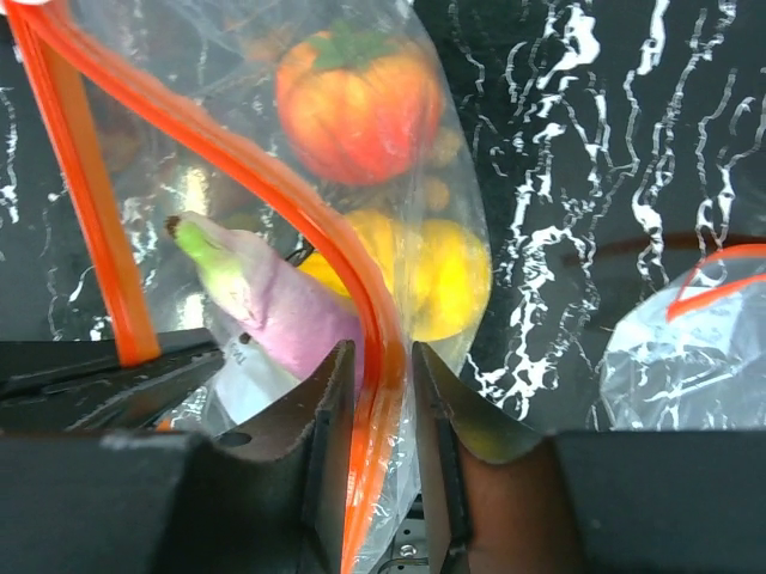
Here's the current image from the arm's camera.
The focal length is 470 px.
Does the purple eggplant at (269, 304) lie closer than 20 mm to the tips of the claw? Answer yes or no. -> no
